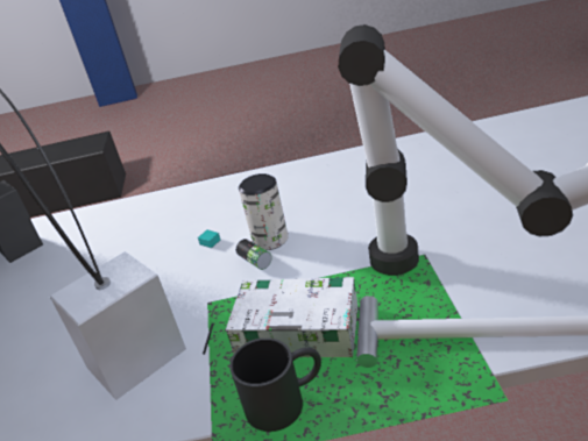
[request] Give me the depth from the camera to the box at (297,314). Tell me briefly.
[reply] Roughly 31.8in.
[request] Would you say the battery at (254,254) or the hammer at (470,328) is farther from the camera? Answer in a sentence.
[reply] The battery is the farther one.
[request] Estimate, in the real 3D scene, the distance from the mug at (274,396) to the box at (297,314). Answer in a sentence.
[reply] It's about 5.6in.
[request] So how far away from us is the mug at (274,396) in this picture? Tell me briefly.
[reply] Roughly 27.1in.
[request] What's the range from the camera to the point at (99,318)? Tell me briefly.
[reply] 29.2in or so.
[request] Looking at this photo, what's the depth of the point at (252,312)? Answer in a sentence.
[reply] The camera is 32.5in from the point at (252,312).
